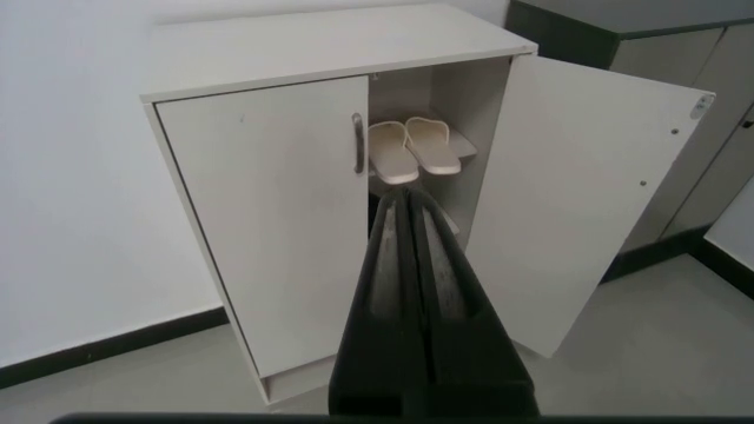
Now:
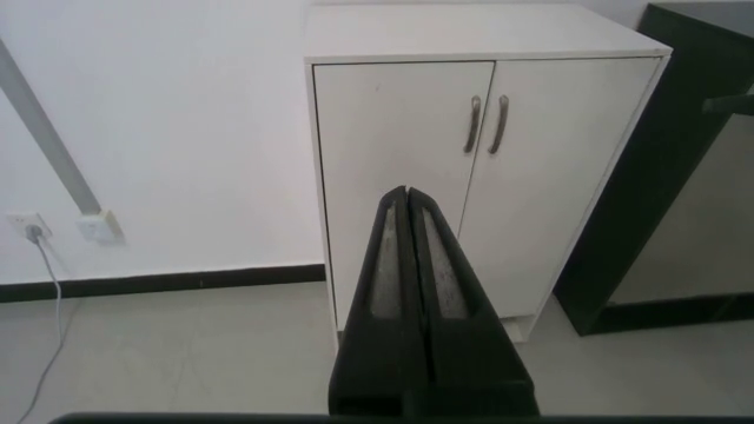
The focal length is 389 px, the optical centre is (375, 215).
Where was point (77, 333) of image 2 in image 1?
out of view
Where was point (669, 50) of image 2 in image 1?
[535, 46]
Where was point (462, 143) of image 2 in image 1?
[352, 163]
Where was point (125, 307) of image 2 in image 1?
out of view
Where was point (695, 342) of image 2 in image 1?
[601, 303]
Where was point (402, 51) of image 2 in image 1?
[260, 74]
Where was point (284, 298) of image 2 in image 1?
[196, 350]
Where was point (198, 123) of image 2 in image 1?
[39, 175]
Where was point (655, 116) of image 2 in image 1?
hidden
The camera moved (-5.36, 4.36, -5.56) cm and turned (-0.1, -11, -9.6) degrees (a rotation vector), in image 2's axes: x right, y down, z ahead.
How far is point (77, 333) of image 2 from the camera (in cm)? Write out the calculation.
Same point in image 1: out of view, so can't triangulate
Estimated depth ≈ 111.5 cm
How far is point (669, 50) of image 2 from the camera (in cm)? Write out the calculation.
Same point in image 1: (535, 46)
Lens distortion: small
Without the rotation = (535, 46) rotated by (0.1, 11, 9.6) degrees = (662, 65)
Shift in y = 65 − 50 = 15 px
Pixels from centre = 65 − 215 = -150 px
Depth = (focal length × move down − pixels from centre × move ahead) ÷ shift = (389 × 4.36 − (-150) × (-5.56)) ÷ 15 = (1696.04 − 834) ÷ 15 = 862.04 ÷ 15 = 57.5 cm
